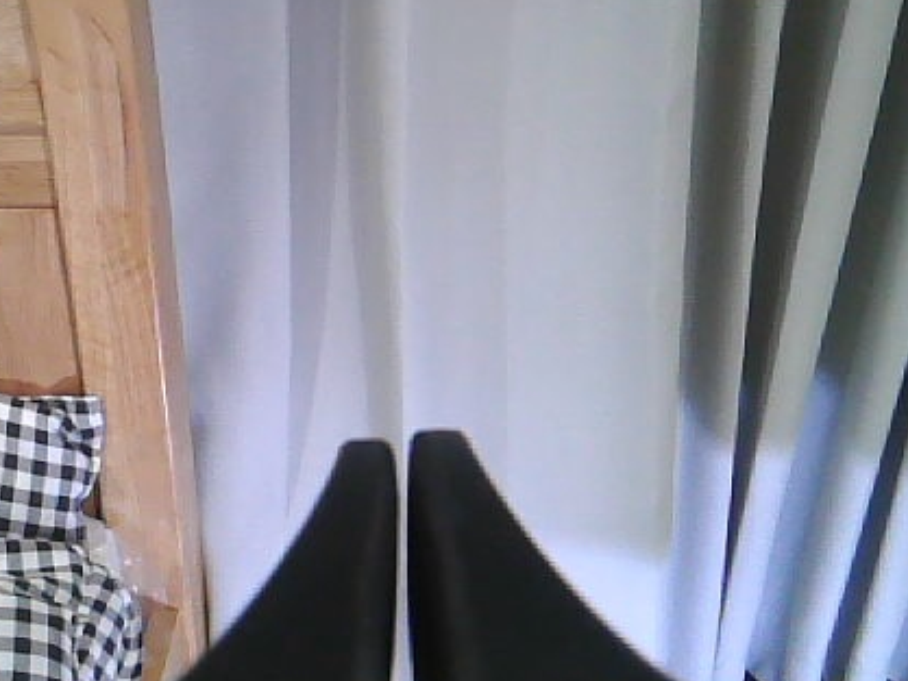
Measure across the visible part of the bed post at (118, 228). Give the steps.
True size ≈ 7.3 cm
Edge pixels: (62, 234), (168, 223)
Size in pixels = √((168 − 62)² + (234 − 223)²) = 107 px
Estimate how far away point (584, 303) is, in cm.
85.9
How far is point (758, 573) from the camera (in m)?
1.093
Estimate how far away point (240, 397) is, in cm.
89.3
